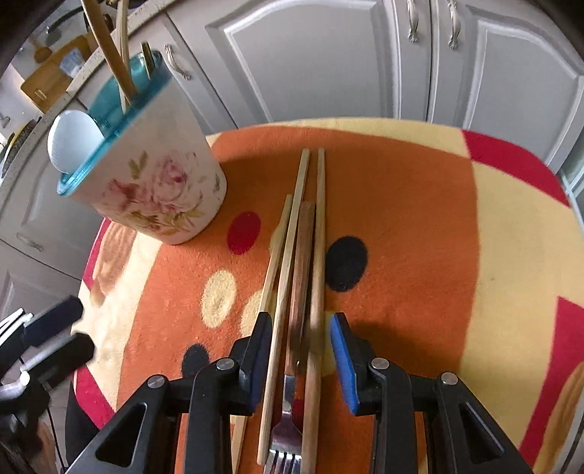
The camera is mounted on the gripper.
- more distant of the point at column 438, row 155 / the point at column 462, row 294: The point at column 438, row 155.
- metal fork pixel: column 290, row 420
